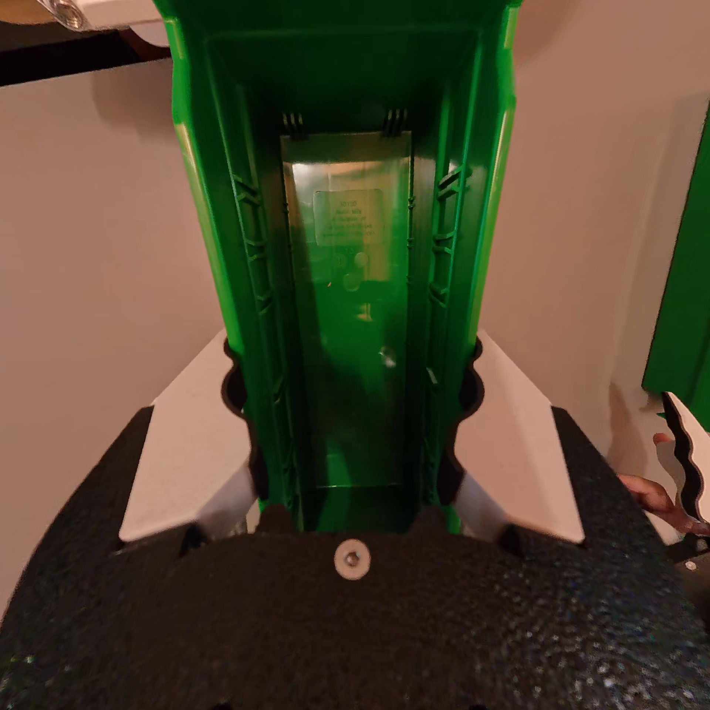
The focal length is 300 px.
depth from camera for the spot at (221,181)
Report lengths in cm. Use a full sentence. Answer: The camera is separated from the spot at (221,181) by 10.3 centimeters.
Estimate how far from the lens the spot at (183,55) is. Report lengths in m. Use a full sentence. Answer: From the viewpoint of this photo, the spot at (183,55) is 0.089 meters away.
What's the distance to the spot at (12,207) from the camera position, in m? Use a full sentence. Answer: Measured from the camera, the spot at (12,207) is 0.252 meters away.
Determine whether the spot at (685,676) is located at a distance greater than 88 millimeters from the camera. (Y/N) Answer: N
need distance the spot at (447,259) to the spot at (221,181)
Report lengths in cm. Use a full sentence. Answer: A straight line from the spot at (447,259) to the spot at (221,181) would be 9.0 centimeters long.
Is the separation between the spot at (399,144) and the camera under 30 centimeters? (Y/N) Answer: Y
